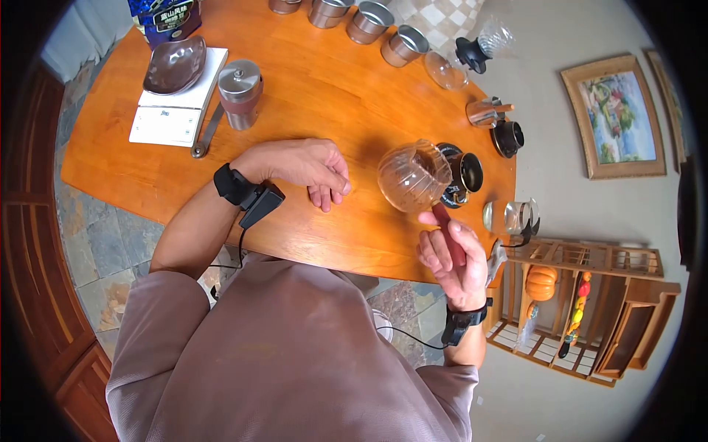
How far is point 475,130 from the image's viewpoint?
1.692 ft

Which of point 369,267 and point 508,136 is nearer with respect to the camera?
point 369,267

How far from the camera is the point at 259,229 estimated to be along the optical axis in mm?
327

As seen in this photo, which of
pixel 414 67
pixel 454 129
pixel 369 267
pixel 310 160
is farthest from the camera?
pixel 454 129

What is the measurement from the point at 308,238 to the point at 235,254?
0.246 m

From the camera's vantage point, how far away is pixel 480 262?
0.244 metres

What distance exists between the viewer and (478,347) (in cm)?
29.8

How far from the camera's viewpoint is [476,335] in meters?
0.298

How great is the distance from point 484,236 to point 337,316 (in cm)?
46.3

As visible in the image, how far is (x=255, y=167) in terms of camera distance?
24.9cm

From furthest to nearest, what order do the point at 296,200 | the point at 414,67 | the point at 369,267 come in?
the point at 414,67 > the point at 369,267 > the point at 296,200

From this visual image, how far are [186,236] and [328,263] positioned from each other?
0.226 metres

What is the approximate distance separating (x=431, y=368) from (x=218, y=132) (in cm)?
54.6

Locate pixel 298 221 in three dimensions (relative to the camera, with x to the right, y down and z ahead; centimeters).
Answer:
(-7.7, 1.1, 35.0)

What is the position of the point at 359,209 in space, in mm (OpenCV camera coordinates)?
(19, -7, 390)

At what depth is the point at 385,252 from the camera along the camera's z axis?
0.406 m

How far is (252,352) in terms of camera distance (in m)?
0.161

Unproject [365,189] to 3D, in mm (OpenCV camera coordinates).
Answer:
(30, -43, 391)

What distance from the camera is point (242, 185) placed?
25.5cm

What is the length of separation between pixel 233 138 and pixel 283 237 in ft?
0.574

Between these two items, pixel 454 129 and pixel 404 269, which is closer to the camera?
pixel 404 269

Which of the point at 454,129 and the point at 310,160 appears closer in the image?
the point at 310,160

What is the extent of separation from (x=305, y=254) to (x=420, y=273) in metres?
0.242
